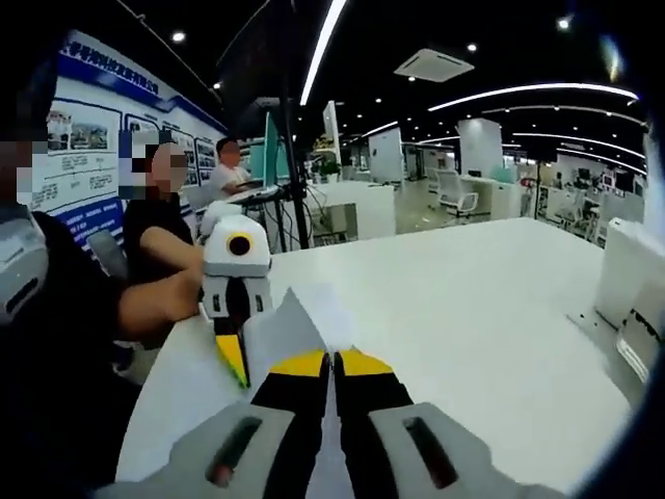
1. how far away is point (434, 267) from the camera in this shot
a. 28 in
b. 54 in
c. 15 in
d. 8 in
c. 15 in
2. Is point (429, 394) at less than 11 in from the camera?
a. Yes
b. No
a. Yes
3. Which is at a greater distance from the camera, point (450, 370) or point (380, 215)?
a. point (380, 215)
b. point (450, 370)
a. point (380, 215)
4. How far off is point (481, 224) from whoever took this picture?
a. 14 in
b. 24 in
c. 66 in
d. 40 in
b. 24 in
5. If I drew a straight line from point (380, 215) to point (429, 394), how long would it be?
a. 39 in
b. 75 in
b. 75 in
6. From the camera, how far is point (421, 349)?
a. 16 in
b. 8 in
b. 8 in
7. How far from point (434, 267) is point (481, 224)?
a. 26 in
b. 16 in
b. 16 in
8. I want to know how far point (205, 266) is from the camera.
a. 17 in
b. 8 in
b. 8 in
